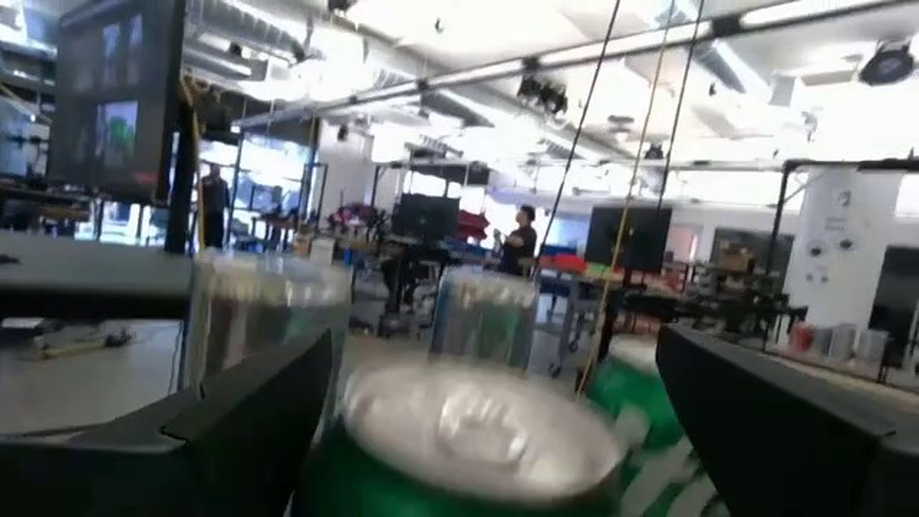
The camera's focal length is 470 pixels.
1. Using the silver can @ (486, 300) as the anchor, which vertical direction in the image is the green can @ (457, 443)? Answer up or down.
Down.
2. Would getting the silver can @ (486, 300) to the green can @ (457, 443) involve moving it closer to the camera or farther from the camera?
Closer.
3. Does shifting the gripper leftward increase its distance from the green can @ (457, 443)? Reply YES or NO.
NO.
